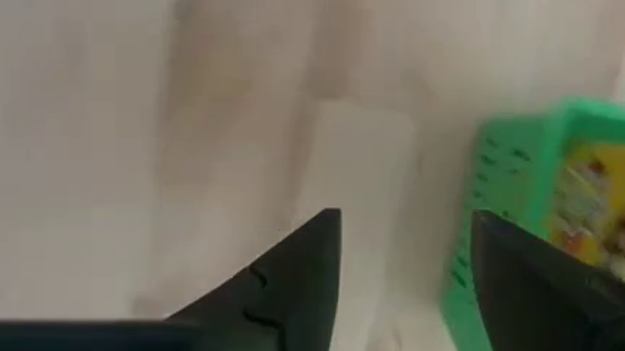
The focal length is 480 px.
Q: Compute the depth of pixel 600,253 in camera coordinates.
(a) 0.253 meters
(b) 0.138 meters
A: b
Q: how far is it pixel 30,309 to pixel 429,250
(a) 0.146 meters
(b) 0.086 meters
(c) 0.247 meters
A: a
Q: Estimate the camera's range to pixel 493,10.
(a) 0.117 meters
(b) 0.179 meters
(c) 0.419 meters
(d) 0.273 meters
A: b
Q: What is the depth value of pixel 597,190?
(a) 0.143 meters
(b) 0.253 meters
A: a
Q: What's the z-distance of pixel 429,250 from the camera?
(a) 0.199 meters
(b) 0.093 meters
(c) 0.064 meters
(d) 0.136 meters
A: a
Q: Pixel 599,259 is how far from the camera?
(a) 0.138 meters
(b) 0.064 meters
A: a
